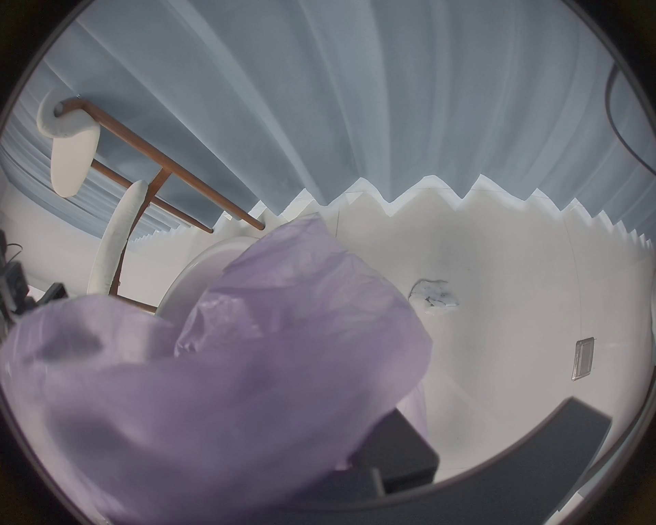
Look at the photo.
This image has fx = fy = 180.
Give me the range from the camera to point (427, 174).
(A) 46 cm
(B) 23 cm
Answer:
A
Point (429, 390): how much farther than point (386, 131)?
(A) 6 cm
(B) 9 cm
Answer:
A
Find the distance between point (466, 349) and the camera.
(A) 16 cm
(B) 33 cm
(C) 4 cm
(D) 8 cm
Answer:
B
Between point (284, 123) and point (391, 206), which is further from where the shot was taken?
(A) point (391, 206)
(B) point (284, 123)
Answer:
A
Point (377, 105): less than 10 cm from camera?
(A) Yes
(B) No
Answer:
B
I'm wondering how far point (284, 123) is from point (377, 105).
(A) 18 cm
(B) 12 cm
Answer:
A
